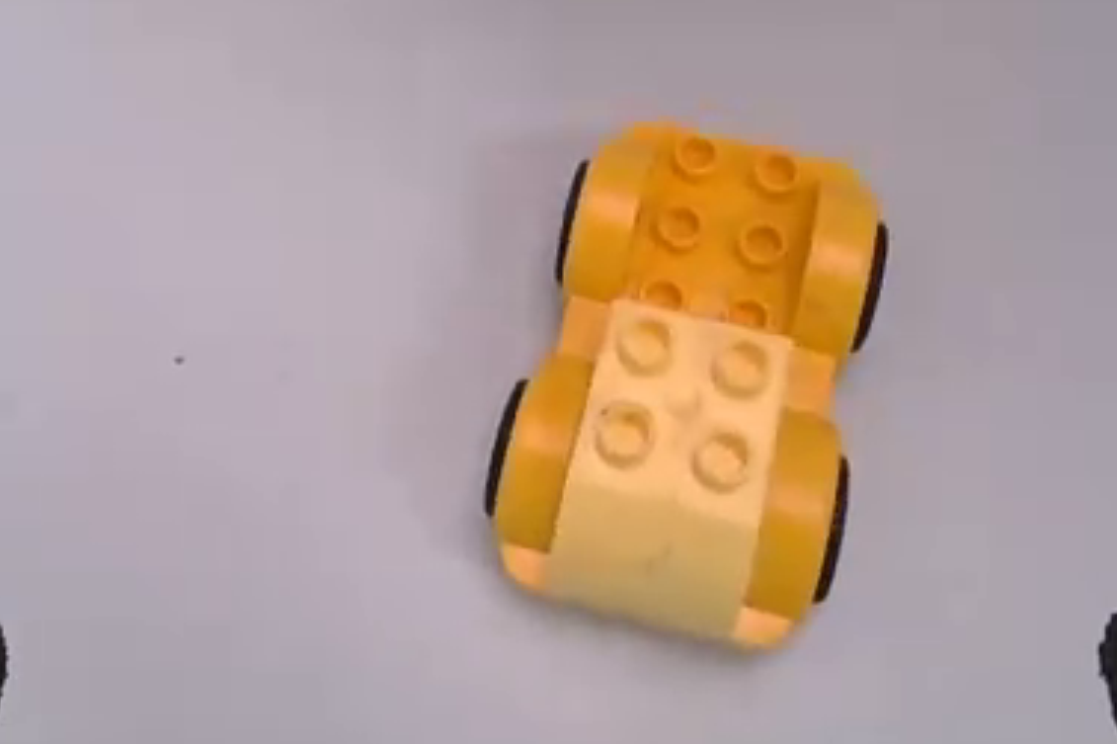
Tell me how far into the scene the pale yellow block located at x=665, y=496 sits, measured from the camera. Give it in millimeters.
Approx. 182 mm

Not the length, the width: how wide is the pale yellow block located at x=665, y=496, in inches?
Approx. 1.2 in

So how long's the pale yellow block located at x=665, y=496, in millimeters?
Approx. 50 mm

